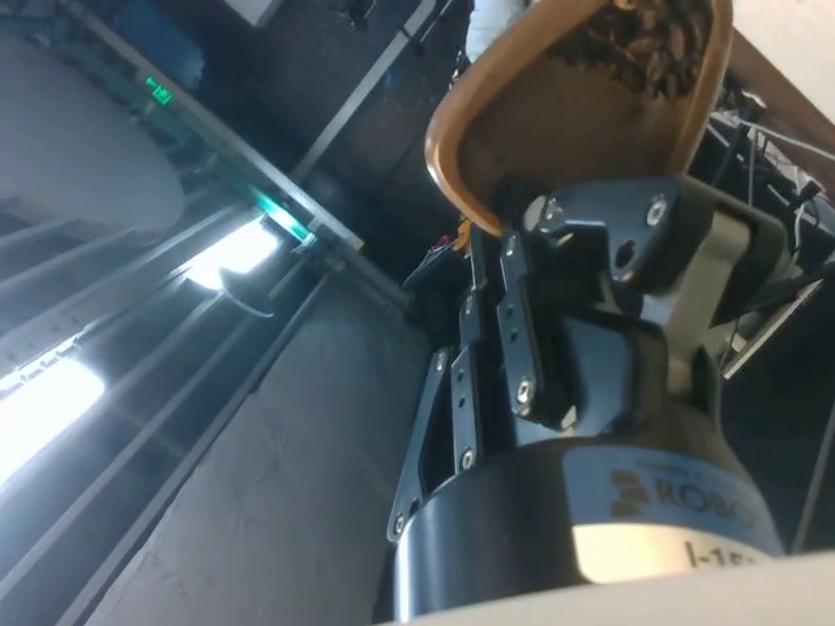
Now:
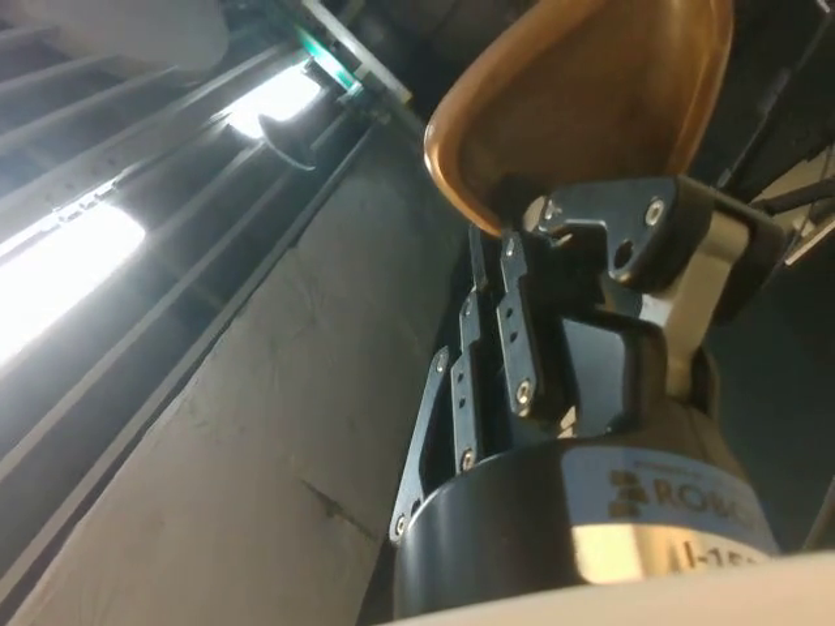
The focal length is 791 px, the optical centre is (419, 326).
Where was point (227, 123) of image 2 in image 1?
[186, 277]
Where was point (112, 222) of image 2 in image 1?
[73, 376]
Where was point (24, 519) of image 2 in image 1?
out of view
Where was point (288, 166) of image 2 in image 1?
[248, 314]
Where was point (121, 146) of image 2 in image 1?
[83, 304]
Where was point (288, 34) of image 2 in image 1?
[243, 194]
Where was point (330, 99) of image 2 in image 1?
[286, 251]
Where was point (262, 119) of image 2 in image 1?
[221, 271]
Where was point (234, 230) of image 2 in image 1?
[194, 378]
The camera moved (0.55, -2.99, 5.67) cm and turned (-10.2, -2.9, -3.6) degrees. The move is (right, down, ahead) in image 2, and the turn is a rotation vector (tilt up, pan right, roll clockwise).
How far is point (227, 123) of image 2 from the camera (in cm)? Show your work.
In image 1: (186, 277)
Lens distortion: small
With the camera's turn undone = (186, 277) rotated by (10.2, 2.9, 3.6) degrees = (231, 121)
Parallax in x = 231 - 227 = 4 px, too small to triangulate
Depth ≈ 351.1 cm
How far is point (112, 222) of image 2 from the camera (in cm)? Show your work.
In image 1: (73, 376)
Lens distortion: small
With the camera's turn undone = (73, 376) rotated by (10.2, 2.9, 3.6) degrees = (120, 215)
Parallax in x = 120 - 112 = 8 px, too small to triangulate
Depth ≈ 248.1 cm
